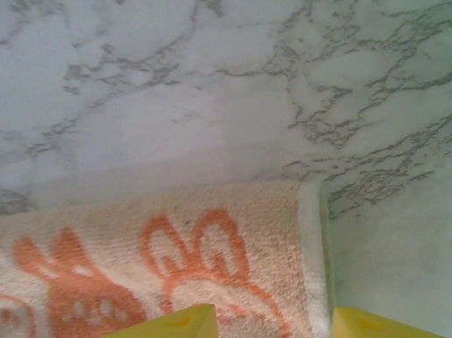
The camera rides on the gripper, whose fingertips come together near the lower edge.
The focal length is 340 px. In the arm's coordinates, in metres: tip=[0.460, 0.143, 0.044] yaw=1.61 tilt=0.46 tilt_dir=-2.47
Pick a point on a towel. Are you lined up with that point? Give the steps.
Towel: at (82, 272)
Spot straight below the gripper: (293, 295)
Offset right in the picture ≈ -0.079 m
Offset up in the picture ≈ 0.003 m
Picture right, in the arm's axes = (cos(yaw), sin(yaw)) = (cos(1.61), sin(1.61)) = (-0.039, 0.999)
Picture up, in the arm's axes = (-sin(yaw), cos(yaw)) = (-0.999, -0.039)
Move = offset right × picture right + offset up × picture up = -0.079 × (-0.039, 0.999) + 0.003 × (-0.999, -0.039) = (0.000, -0.079) m
Goal = tip + move = (0.460, 0.143) + (0.000, -0.079) = (0.460, 0.064) m
Length of the move = √(0.000² + (-0.079)²) = 0.079 m
Lined up (within 0.02 m)? 0.079 ≥ 0.02, so no
